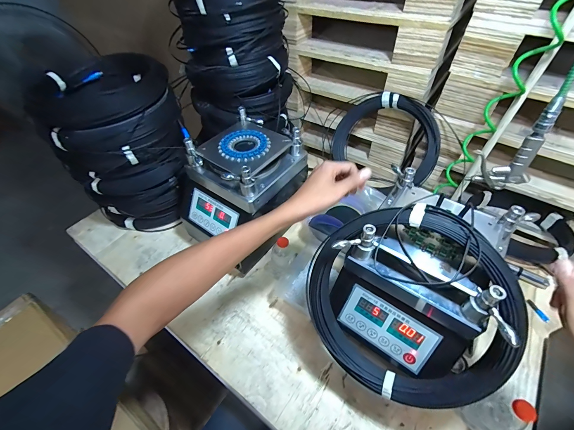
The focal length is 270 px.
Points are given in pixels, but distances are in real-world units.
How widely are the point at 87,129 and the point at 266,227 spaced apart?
45.5 cm

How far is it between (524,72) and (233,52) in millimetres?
708

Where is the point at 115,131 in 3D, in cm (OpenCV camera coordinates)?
(-36.7, -17.8, 57.0)

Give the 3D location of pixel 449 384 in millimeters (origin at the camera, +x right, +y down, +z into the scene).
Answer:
(241, 252, 395)

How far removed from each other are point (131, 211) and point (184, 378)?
2.171ft

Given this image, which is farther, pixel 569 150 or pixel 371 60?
pixel 371 60

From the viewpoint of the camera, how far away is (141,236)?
0.78 metres

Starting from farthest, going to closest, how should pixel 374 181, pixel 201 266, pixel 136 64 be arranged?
pixel 374 181
pixel 136 64
pixel 201 266

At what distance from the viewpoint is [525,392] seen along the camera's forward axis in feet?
1.66

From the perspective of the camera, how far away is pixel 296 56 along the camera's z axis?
924 mm

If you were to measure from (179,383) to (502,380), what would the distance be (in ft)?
3.28

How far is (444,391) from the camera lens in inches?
15.41

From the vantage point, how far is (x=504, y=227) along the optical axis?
0.45 meters

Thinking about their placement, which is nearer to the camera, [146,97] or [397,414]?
[397,414]

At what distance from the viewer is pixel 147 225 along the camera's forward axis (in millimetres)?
781

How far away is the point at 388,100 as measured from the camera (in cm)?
80.8

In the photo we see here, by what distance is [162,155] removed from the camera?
0.67m

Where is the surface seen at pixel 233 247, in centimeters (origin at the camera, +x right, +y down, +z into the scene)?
(-7.7, 4.7, 38.3)

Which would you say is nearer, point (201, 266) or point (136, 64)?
point (201, 266)

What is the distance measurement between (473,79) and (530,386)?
70.3 centimetres

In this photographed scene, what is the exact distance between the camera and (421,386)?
1.356ft

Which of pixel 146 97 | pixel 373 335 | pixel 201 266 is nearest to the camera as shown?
pixel 201 266

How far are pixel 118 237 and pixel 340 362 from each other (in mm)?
686
